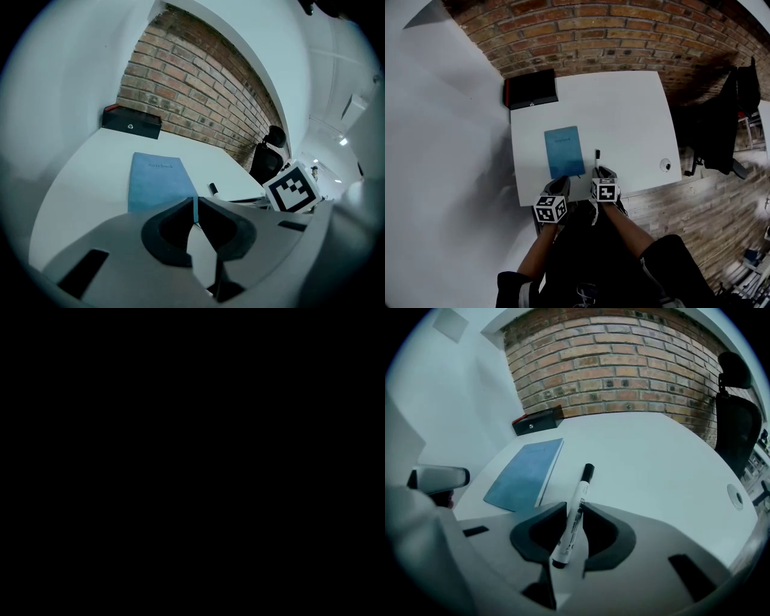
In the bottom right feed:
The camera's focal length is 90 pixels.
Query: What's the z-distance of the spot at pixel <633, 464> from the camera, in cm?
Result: 15.9
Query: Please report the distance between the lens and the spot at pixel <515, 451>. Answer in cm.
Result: 29.9
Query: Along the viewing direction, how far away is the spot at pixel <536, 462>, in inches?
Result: 7.7
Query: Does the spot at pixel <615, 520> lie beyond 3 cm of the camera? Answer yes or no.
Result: yes
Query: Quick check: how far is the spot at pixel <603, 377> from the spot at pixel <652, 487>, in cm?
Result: 48.2
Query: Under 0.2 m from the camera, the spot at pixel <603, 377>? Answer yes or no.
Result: no
